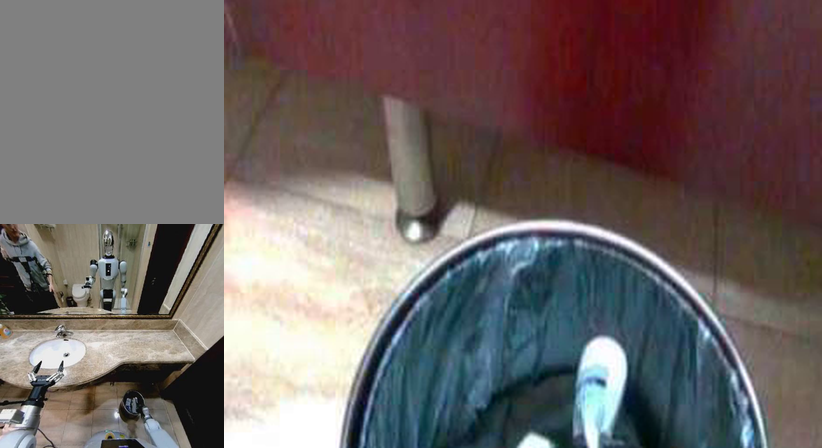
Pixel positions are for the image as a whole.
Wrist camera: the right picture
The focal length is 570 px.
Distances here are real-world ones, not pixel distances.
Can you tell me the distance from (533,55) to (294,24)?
0.694 feet

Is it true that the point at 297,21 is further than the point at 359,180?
No

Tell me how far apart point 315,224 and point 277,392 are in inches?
7.02

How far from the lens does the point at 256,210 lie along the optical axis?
764mm

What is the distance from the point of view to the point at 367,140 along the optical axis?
820mm

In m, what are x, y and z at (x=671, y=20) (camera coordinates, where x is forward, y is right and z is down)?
(0.417, 0.109, -0.112)

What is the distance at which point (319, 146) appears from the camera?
2.667 feet

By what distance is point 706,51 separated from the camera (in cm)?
42.5

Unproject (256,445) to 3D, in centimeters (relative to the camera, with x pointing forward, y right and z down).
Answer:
(62.5, -29.0, 18.2)

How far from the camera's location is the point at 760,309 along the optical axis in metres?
0.71

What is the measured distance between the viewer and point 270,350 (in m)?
0.68

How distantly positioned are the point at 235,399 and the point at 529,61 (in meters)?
0.45

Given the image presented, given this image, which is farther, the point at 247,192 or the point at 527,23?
the point at 247,192

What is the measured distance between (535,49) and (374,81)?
0.519 feet

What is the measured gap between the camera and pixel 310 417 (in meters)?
0.64

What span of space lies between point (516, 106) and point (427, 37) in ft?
0.28

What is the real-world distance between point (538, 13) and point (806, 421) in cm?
48.2

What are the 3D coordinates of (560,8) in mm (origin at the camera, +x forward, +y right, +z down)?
(436, 28, -122)

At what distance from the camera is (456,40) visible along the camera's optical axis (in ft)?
1.57

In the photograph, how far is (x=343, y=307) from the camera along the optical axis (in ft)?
2.32
